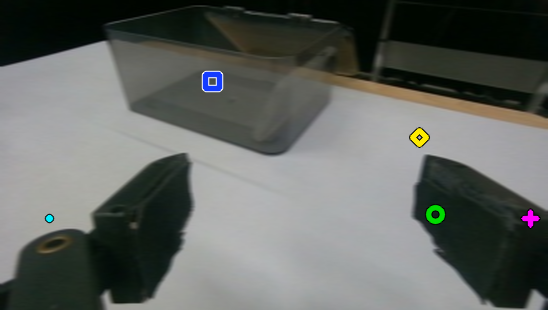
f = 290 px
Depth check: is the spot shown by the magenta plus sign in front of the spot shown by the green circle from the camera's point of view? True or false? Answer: True.
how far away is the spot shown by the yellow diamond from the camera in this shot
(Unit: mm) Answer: About 325 mm.
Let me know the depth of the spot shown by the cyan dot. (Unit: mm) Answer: About 219 mm.
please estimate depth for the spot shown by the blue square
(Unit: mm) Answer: About 273 mm.
